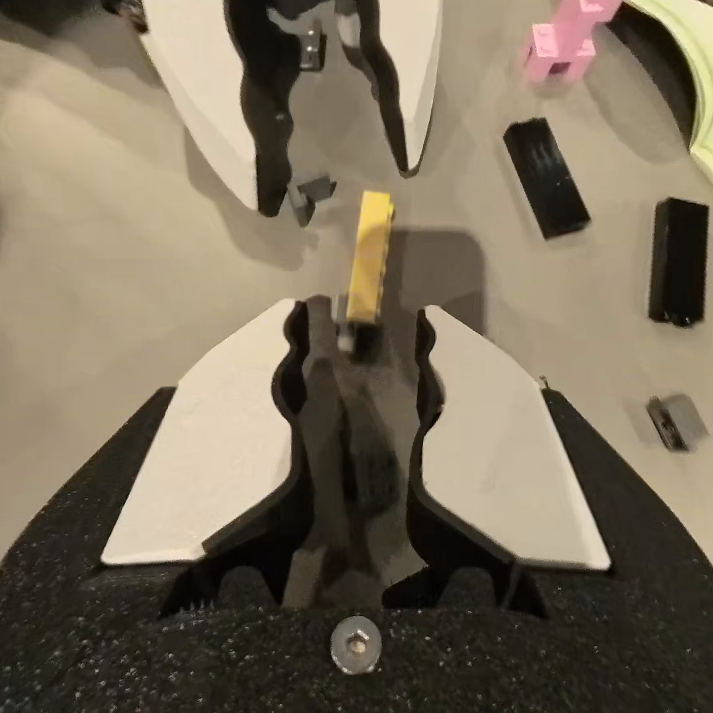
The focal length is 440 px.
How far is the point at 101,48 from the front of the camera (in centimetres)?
18.2

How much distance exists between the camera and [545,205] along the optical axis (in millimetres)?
166

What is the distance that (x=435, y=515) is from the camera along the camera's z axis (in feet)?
0.228

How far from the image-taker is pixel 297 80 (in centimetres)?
18.3

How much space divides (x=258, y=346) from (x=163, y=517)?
0.046 m

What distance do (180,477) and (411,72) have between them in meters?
0.137

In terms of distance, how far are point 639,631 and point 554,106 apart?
0.649 ft

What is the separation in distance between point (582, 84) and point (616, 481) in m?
0.188

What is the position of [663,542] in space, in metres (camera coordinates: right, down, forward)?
(0.045, 0.027, 0.065)

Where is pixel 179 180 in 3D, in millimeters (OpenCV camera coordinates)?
(-70, -70, 172)

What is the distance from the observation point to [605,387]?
0.533 ft

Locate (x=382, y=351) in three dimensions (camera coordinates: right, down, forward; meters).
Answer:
(0.010, -0.002, 0.162)

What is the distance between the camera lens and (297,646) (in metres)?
0.050

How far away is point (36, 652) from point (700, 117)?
24.6cm

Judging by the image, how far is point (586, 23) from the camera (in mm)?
160

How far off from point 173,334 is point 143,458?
9.3 cm

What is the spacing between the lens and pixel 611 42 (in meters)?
0.191

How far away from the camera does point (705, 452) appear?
6.26 inches
